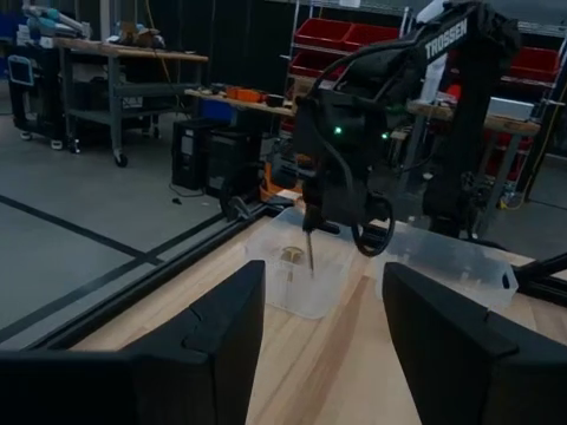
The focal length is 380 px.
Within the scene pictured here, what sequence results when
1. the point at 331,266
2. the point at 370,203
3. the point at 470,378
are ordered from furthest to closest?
the point at 331,266 > the point at 370,203 > the point at 470,378

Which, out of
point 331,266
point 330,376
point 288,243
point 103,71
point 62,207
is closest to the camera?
point 330,376

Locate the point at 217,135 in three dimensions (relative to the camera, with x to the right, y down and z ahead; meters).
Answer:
(-0.513, -0.608, 3.031)

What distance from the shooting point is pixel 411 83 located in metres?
0.442

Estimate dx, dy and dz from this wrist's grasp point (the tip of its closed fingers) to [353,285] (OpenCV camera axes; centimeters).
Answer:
(10.1, 9.9, 51.1)

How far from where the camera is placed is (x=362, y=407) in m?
0.400

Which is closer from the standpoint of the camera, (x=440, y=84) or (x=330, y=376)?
(x=330, y=376)

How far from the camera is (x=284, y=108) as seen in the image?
292.0cm

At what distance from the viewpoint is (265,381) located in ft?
1.366

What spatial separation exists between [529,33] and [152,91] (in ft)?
11.549

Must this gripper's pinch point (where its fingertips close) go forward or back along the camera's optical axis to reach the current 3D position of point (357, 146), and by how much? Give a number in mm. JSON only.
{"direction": "forward", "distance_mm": 341}

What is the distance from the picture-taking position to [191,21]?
4.963 meters

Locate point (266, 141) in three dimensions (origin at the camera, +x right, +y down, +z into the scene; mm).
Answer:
(-153, -649, 3496)

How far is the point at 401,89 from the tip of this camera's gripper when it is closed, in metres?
0.382

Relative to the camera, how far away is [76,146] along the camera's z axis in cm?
367.0

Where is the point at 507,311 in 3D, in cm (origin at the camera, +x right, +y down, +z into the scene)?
(36.5, 16.1, 60.5)

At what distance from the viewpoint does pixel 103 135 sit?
3932mm

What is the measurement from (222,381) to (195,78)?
14.531ft

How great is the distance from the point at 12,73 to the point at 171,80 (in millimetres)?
1401

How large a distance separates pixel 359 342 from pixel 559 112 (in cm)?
376.3

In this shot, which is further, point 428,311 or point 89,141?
point 89,141

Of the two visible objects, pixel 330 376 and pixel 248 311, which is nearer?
pixel 248 311

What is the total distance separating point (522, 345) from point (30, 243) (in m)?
2.539

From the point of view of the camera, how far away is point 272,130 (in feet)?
11.481

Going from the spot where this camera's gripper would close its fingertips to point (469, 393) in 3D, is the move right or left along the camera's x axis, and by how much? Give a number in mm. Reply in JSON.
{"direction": "right", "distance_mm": 18}

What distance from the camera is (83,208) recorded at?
262.7 centimetres

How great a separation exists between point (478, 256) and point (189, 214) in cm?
236.1
